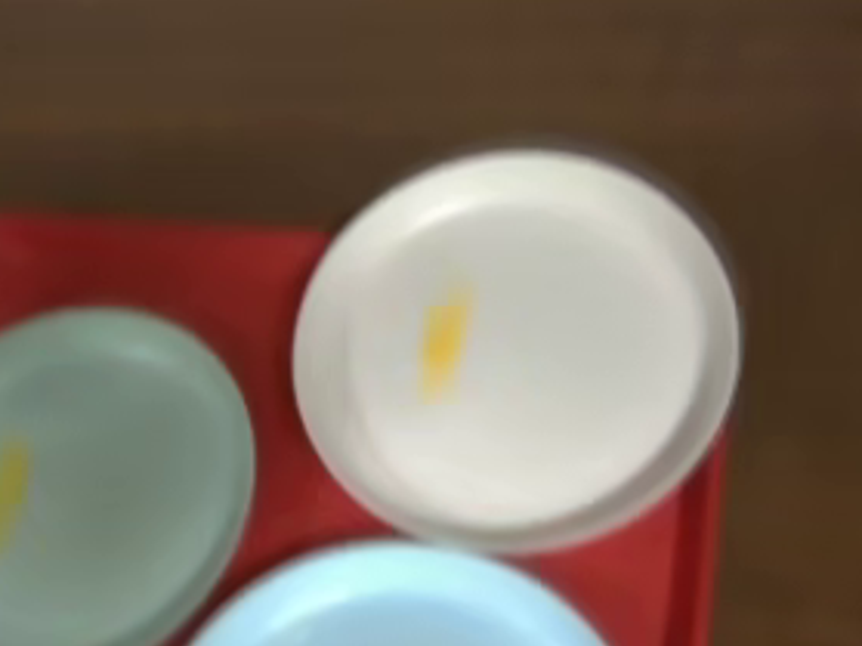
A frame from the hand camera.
(1) Determine the physical width of the white plate @ (x=517, y=329).
(A) 35.9 centimetres (B) 18.6 centimetres
Solution: B
